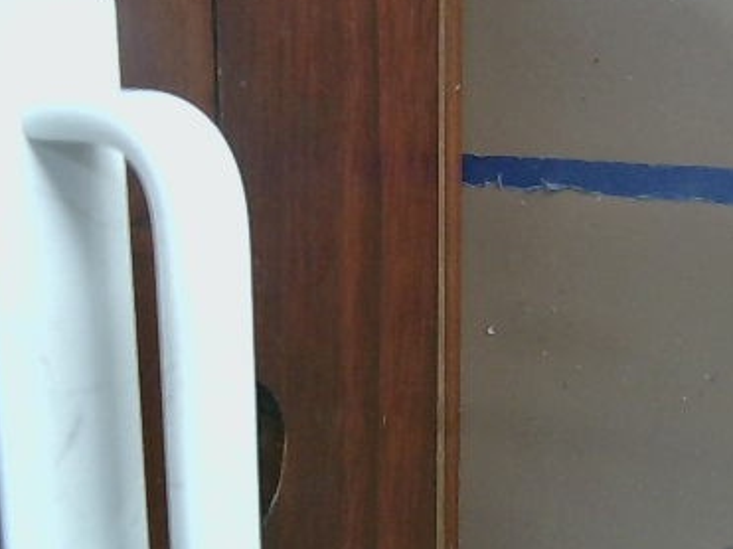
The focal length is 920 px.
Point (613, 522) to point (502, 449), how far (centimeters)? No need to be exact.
4 cm
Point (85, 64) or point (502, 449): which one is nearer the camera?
point (85, 64)
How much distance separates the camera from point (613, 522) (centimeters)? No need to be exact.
28 cm
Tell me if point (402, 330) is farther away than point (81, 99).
yep
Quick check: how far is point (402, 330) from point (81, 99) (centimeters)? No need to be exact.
14 cm
